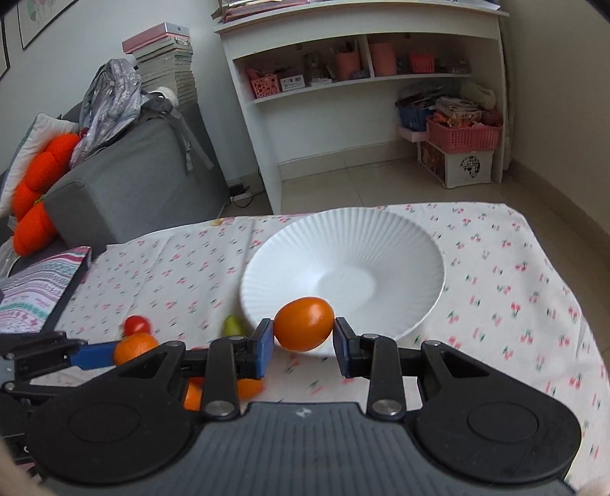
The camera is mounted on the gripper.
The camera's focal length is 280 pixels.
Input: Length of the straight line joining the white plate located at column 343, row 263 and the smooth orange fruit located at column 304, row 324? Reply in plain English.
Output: The segment joining the white plate located at column 343, row 263 and the smooth orange fruit located at column 304, row 324 has a length of 0.205 m.
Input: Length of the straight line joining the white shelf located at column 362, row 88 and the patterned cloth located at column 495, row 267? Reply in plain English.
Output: The segment joining the white shelf located at column 362, row 88 and the patterned cloth located at column 495, row 267 has a length of 1.159 m.
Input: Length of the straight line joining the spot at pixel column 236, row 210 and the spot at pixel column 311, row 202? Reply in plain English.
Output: The segment joining the spot at pixel column 236, row 210 and the spot at pixel column 311, row 202 has a length of 0.337 m.
